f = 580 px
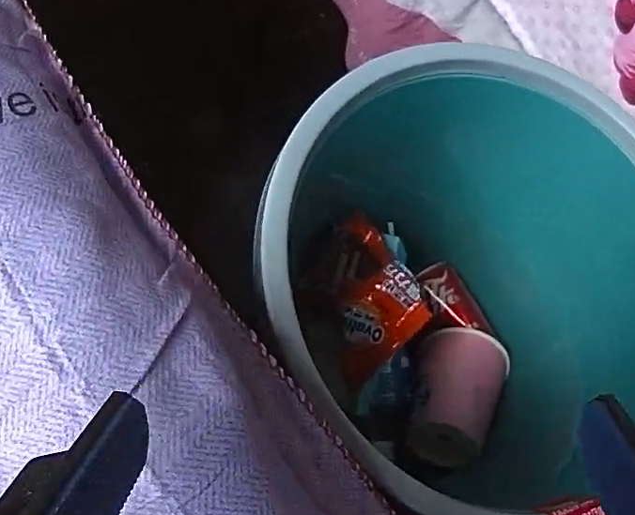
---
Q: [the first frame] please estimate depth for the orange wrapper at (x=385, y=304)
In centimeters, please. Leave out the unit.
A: 32.5
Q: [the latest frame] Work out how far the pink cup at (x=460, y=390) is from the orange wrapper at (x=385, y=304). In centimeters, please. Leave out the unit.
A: 11.6
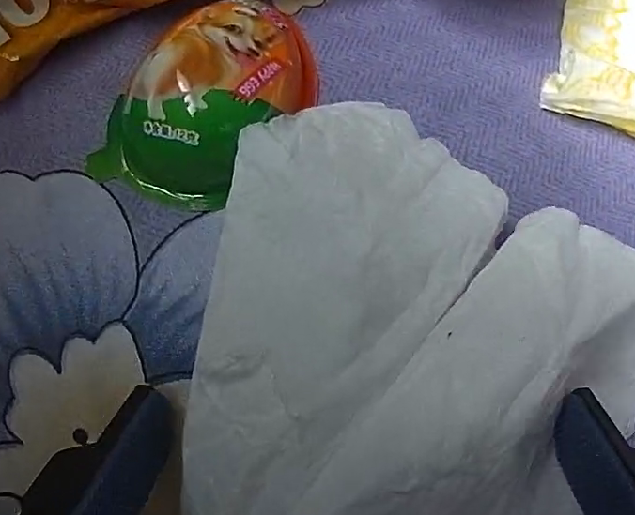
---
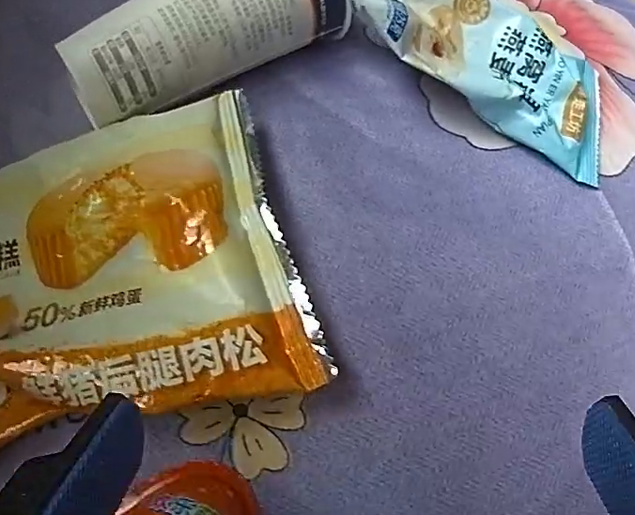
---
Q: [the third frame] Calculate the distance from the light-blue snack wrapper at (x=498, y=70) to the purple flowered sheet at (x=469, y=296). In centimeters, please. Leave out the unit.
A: 9.2
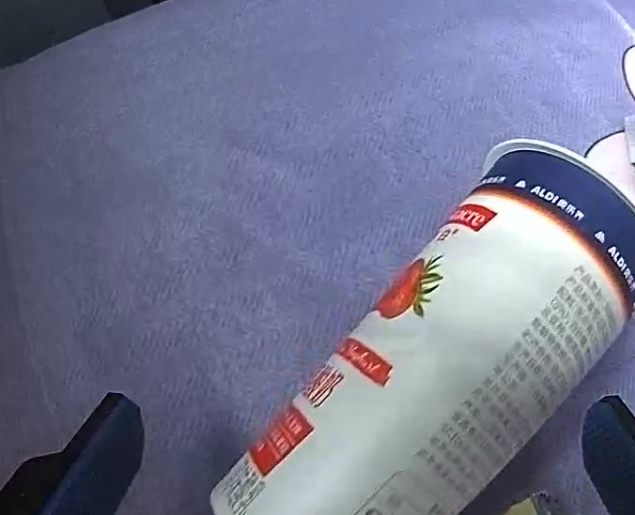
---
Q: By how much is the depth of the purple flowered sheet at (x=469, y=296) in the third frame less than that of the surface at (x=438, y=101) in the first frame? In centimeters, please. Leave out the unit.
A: 9.7
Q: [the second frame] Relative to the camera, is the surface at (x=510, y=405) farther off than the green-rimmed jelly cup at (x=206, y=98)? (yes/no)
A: No
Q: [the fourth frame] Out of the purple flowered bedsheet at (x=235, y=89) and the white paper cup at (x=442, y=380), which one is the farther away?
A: purple flowered bedsheet
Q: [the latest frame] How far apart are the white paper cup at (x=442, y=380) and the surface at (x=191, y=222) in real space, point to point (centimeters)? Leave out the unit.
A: 9.8
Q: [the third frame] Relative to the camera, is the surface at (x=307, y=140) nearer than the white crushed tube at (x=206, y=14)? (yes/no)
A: No
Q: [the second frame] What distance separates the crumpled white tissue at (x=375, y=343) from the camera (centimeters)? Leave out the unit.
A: 11.0
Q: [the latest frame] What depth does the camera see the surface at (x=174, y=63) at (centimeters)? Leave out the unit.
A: 19.9
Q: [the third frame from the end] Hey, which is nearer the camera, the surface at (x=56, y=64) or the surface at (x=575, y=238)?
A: surface at (x=575, y=238)
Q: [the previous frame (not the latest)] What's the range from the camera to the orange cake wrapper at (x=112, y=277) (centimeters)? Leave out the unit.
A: 16.6
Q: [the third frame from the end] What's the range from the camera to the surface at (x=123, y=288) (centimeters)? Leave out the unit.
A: 13.1
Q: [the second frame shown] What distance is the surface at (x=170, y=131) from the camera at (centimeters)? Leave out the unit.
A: 12.7
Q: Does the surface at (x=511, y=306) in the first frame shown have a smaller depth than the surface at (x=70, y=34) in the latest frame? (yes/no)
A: No
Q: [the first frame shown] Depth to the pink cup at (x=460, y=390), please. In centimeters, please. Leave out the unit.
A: 39.6
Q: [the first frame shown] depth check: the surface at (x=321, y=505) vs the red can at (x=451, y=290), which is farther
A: red can at (x=451, y=290)
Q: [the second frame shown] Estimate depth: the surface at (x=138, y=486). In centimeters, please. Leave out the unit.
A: 9.5
